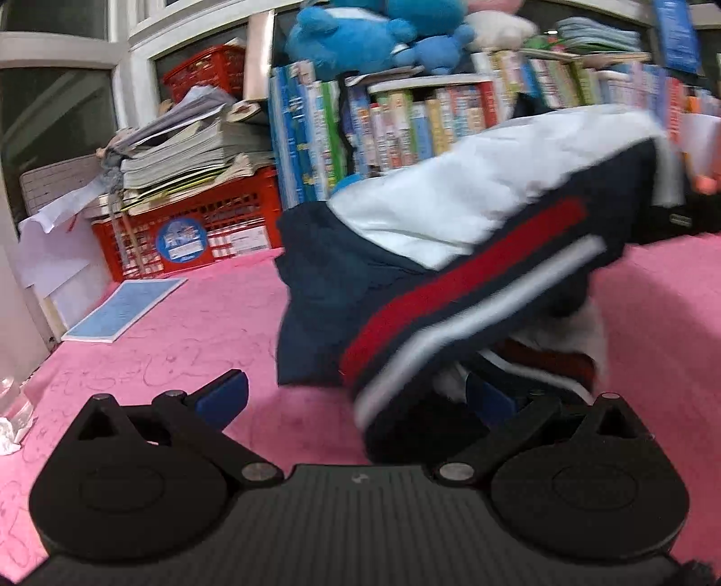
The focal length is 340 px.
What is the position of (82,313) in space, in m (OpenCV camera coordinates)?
(-0.474, 0.034, 0.434)

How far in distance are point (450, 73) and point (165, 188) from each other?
1.598 ft

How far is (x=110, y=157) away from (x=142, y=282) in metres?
0.246

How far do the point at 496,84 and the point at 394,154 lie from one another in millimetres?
239

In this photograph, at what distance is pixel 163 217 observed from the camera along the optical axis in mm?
482

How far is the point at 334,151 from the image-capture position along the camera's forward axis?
0.479 m

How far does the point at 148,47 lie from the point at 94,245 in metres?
0.499

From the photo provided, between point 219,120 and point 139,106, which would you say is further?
point 139,106

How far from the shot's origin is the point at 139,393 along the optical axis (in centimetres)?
24.4

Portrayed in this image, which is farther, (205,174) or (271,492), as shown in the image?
(205,174)

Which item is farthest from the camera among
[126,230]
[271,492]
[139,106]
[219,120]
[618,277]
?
[139,106]

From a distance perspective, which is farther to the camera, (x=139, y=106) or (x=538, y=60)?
(x=139, y=106)

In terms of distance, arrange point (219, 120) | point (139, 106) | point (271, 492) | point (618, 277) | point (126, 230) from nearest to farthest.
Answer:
point (271, 492) → point (618, 277) → point (219, 120) → point (126, 230) → point (139, 106)

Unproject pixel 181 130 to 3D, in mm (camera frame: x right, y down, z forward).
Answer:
(-269, -247, 417)

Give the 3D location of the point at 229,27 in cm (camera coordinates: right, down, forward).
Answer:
(-28.4, -58.4, 52.8)

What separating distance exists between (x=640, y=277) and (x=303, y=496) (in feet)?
1.281

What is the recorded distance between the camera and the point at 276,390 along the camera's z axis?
0.231 meters

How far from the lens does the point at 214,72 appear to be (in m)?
0.411

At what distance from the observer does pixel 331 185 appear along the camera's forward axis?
494 millimetres

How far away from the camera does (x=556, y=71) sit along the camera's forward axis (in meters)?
0.454

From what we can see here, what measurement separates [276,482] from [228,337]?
0.274m

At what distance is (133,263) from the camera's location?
0.514 m

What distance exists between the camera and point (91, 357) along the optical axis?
31.4cm
